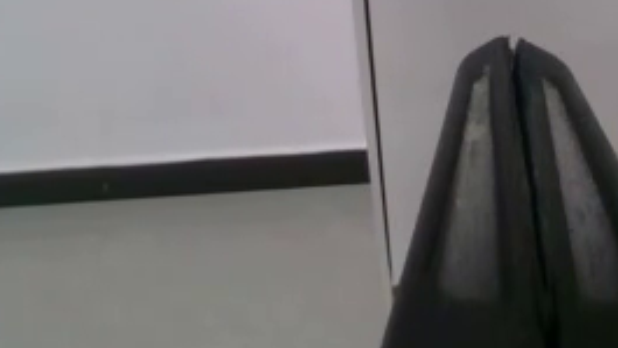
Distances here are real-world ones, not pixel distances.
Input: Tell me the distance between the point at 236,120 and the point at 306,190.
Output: Straight line: 6.7 inches.
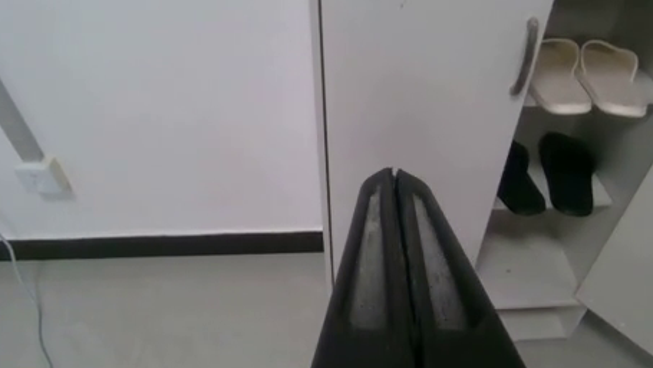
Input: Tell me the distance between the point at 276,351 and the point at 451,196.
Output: Straight line: 22.4 inches.
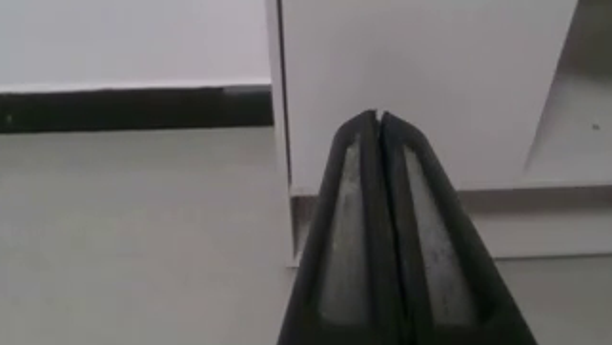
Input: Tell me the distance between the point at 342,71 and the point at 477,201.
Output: Straight line: 13.7 inches.
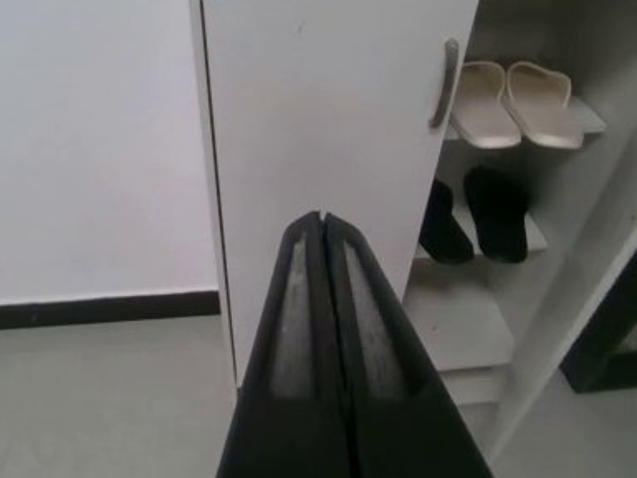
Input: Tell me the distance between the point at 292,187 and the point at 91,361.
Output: Straight line: 27.8 inches.
